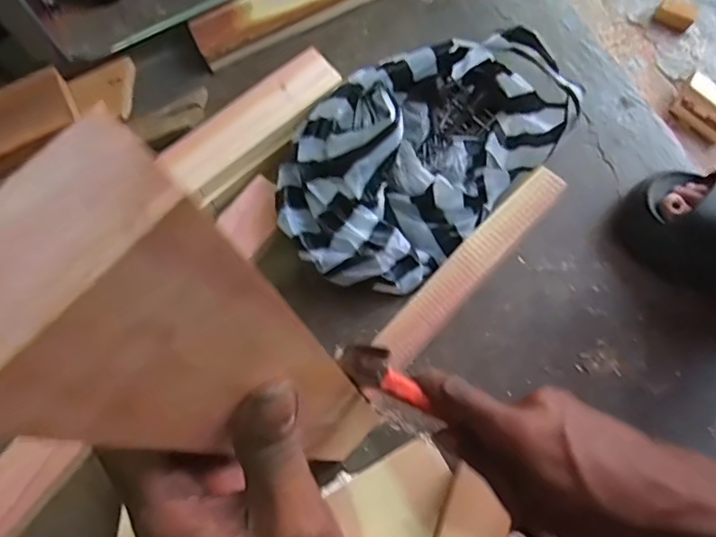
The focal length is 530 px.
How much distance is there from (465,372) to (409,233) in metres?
0.17

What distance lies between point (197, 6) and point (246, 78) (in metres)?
0.10

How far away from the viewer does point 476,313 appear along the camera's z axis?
0.59 m

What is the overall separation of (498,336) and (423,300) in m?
0.21

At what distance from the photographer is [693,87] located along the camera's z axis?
78.9 centimetres

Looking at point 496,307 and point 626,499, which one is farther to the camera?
point 496,307

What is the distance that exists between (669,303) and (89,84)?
2.385ft

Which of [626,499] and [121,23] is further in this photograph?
[121,23]

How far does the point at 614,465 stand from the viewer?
268 mm

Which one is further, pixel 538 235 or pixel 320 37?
pixel 320 37

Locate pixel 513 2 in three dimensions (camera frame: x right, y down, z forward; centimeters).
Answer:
(20.2, -34.2, 70.7)

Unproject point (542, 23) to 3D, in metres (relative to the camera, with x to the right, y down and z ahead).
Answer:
(0.236, -0.310, 0.696)

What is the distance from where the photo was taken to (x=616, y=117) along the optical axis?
65.8 centimetres

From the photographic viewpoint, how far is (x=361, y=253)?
1.814 feet

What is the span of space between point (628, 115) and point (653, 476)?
1.723ft

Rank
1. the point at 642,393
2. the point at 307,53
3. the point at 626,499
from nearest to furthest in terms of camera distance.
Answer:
1. the point at 626,499
2. the point at 642,393
3. the point at 307,53

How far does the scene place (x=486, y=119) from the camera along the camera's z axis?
2.145 feet

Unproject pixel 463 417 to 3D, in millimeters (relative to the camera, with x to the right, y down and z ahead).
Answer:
(63, 89, 309)

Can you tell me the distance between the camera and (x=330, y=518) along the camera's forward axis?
0.19m

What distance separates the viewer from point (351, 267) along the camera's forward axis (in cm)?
55.6

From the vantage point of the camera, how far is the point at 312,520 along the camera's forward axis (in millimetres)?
187

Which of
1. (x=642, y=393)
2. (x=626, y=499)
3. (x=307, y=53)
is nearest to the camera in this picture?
(x=626, y=499)

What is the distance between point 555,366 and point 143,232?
557mm
